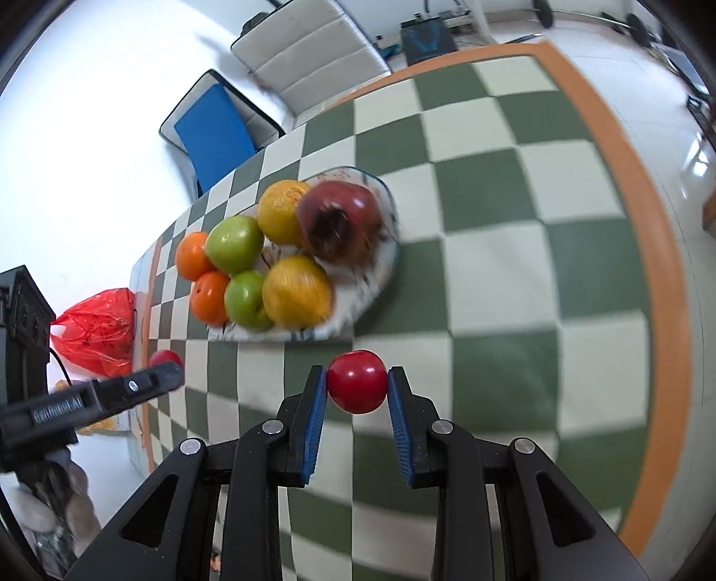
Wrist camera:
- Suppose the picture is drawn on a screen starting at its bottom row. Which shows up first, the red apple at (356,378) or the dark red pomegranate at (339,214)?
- The red apple.
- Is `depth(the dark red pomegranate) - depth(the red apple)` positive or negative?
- Positive.
